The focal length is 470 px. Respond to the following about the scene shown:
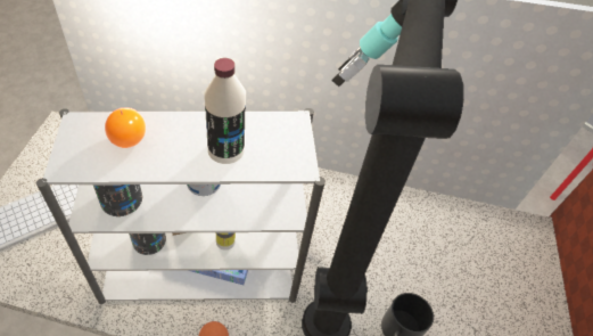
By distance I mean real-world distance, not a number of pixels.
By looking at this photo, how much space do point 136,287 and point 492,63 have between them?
1042mm

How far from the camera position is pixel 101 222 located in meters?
0.857

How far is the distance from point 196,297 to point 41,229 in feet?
1.469

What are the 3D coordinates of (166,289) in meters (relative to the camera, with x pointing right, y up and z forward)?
(-0.310, -0.290, 1.103)

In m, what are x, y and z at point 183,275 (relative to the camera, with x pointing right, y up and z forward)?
(-0.275, -0.261, 1.132)

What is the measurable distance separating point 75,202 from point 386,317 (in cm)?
70.7

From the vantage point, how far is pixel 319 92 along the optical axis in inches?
56.40

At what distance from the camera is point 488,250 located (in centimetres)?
128.8

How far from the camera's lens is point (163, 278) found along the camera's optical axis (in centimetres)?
112.0

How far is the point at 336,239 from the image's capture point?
1.255 metres

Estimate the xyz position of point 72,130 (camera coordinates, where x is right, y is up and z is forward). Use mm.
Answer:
(-396, 66, 795)

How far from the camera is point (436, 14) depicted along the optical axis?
776mm

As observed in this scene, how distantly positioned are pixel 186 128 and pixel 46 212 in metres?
0.618

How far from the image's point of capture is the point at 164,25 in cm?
134.0

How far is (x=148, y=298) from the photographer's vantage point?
42.67 inches

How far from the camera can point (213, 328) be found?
1.003 metres

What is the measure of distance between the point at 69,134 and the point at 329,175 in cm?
77.6
